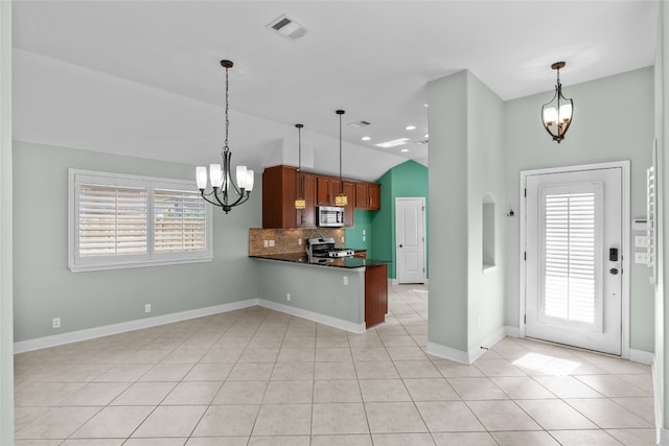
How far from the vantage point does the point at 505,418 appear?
2613 mm

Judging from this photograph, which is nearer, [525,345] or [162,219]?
[525,345]

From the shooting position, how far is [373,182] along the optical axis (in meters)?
8.66

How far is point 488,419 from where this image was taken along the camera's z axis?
8.52 ft

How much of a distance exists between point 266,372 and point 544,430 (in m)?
2.46

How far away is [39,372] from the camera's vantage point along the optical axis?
3.45 metres

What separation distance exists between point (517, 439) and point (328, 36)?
136 inches

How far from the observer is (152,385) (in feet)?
10.4

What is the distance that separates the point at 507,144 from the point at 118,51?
460 centimetres

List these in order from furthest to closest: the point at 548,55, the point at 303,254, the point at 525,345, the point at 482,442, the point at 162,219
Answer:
1. the point at 303,254
2. the point at 162,219
3. the point at 525,345
4. the point at 548,55
5. the point at 482,442

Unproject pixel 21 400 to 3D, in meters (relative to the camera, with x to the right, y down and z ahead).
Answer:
(-2.72, 1.54, 2.89)

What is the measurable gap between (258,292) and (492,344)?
13.5 ft

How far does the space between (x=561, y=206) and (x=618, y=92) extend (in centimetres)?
135

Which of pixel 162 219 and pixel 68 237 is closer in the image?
pixel 68 237

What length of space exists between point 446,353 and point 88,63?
4.83 metres

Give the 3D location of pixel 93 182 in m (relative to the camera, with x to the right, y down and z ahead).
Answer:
(-3.23, -0.55, 4.46)

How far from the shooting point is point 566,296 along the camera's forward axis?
4043 millimetres

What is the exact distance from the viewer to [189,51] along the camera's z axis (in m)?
3.11

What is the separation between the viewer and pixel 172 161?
5.26 m

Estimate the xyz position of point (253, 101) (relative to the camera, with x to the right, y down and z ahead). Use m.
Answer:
(-1.06, -1.59, 4.36)

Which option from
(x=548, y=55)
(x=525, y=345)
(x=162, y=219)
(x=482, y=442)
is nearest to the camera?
(x=482, y=442)

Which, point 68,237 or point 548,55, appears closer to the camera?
point 548,55

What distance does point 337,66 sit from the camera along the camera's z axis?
11.2 feet
